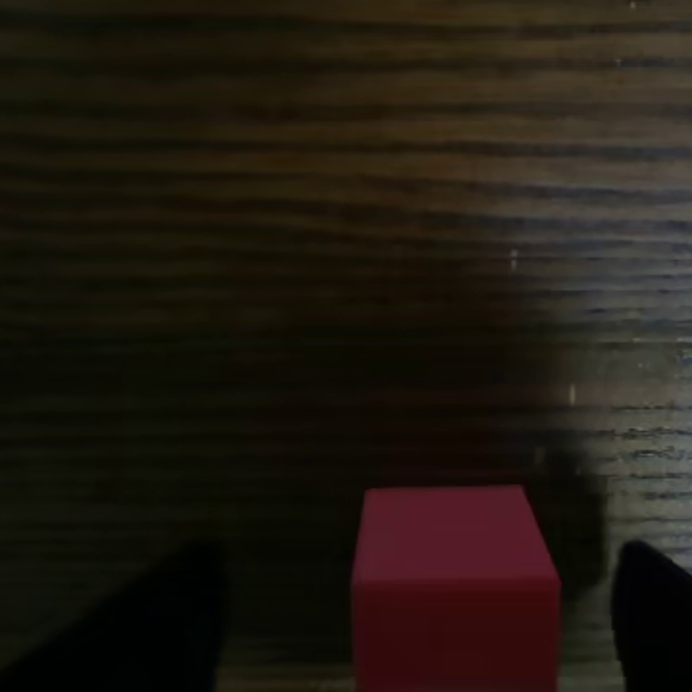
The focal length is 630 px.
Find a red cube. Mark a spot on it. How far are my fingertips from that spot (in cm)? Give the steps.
Where the fingertips would meet: at (414, 578), depth ≈ 9.6 cm
Red cube: at (454, 587), depth ≈ 7.3 cm
Forward = object depth - fingertip depth = 7.3 - 9.6 = -2.3 cm
Right of the fingertips ≈ 0.5 cm
Down from the fingertips ≈ -0.8 cm
Distance = √(forward² + right² + down²) = √((-2.3)² + 0.5² + (-0.8)²) = 2.5 cm
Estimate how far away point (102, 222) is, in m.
0.094
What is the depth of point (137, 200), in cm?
9.4
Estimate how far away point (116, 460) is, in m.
0.101
